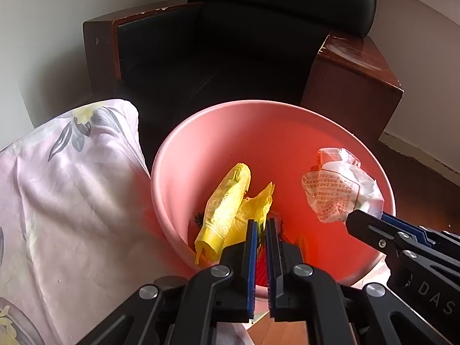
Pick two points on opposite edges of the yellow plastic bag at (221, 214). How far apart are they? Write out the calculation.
True size ~ 1.9 cm
Edges: (205, 208), (234, 219)
Size in the image = sqrt((234 - 205)**2 + (219 - 208)**2) = 31 px
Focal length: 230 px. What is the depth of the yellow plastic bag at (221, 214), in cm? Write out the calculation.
Distance = focal length * true size / size in the image = 230 * 1.9 / 31 = 14.1 cm
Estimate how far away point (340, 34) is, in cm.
65.4
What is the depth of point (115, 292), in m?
0.13
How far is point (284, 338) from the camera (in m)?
0.51
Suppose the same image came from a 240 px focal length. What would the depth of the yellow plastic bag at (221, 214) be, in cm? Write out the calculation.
Distance = focal length * true size / size in the image = 240 * 1.9 / 31 = 14.7 cm
